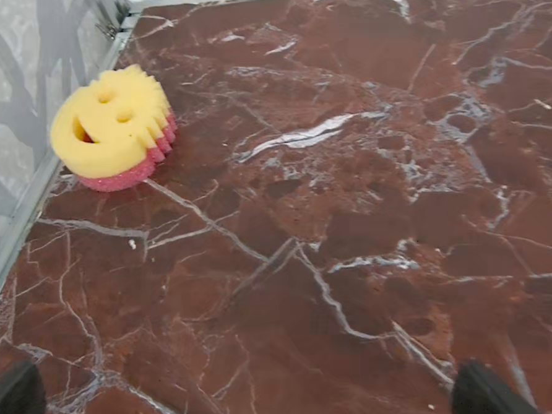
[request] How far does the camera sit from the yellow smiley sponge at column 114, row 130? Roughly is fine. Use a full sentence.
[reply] The distance from the camera to the yellow smiley sponge at column 114, row 130 comes out to 13 in.
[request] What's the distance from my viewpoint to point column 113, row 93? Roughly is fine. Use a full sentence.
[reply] Along the camera's viewing axis, point column 113, row 93 is 14 in out.
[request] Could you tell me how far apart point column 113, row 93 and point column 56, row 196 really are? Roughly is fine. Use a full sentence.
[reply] The Euclidean distance from point column 113, row 93 to point column 56, row 196 measures 4 in.
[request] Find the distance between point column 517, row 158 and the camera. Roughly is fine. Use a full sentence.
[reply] The distance from the camera to point column 517, row 158 is 12 in.
